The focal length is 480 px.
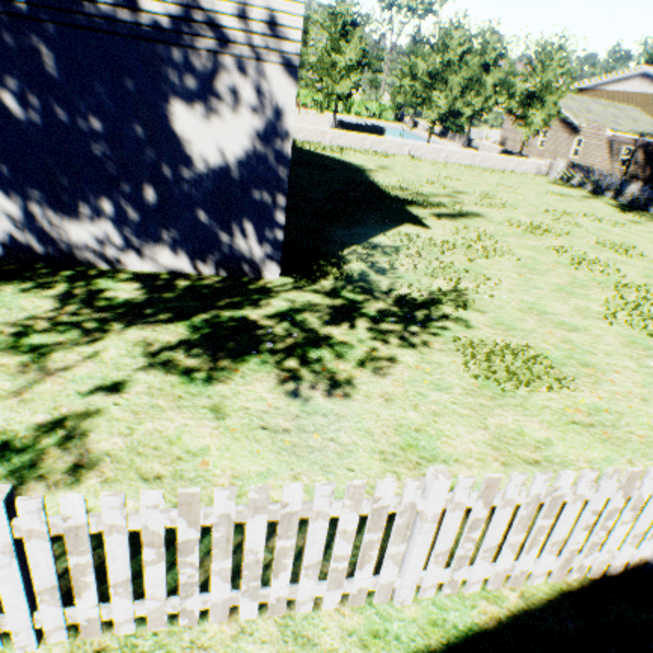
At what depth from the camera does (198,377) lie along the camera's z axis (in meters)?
5.98

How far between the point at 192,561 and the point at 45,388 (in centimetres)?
340

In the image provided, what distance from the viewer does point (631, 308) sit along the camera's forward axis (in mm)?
10358

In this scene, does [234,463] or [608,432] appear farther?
[608,432]

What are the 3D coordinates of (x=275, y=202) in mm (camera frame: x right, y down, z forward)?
(-870, -2141, 8487)

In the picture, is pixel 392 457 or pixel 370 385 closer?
pixel 392 457

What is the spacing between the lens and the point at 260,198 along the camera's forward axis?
841cm

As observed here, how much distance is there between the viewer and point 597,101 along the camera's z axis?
42559 millimetres

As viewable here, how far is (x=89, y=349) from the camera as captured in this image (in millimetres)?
6245

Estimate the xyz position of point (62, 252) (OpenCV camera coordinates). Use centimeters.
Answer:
(-435, -122, 832)

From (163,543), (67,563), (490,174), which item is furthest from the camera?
(490,174)

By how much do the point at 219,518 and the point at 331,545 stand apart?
1.54 m

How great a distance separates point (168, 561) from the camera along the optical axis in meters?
3.76

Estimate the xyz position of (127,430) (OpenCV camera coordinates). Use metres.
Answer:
(-2.00, 1.06, 5.00)

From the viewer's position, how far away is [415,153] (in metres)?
30.3

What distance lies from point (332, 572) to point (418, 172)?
933 inches

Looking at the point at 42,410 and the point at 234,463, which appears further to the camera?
the point at 42,410

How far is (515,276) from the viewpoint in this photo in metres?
11.3

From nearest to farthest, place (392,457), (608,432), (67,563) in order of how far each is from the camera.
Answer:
(67,563) < (392,457) < (608,432)

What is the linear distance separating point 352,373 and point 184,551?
3843 millimetres

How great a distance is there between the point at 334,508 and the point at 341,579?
0.69 m

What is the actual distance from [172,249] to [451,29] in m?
27.9

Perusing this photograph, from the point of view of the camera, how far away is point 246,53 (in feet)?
24.2
